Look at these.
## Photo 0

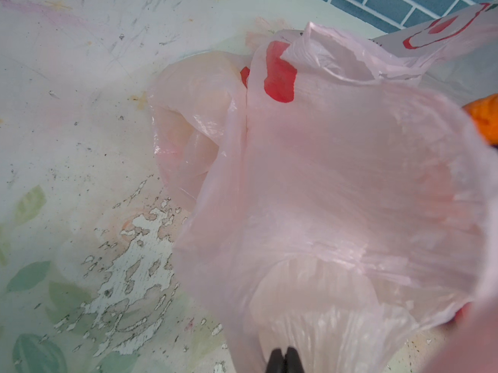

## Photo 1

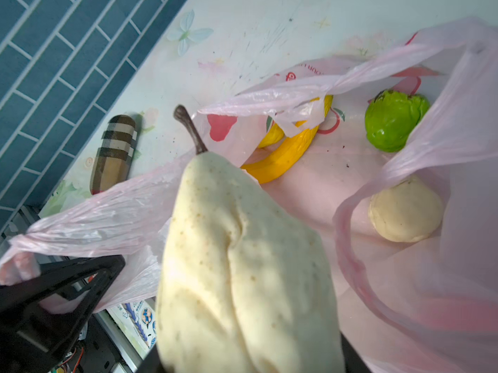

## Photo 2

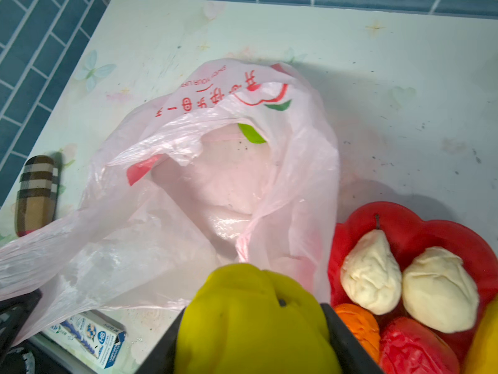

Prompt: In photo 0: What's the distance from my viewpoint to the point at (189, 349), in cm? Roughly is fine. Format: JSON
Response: {"result_cm": 20}

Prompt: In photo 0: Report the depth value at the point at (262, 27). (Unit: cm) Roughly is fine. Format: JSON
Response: {"result_cm": 41}

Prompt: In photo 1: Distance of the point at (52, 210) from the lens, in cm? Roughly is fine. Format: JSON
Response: {"result_cm": 50}

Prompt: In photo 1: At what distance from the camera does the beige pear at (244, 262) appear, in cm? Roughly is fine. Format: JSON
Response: {"result_cm": 7}

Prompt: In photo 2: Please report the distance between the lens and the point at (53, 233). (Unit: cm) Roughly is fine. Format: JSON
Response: {"result_cm": 18}

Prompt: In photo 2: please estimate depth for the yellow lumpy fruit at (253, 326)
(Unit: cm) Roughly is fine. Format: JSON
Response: {"result_cm": 7}

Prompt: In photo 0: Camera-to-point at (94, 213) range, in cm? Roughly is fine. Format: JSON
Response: {"result_cm": 24}

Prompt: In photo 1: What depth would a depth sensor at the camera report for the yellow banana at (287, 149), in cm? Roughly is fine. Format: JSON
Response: {"result_cm": 33}

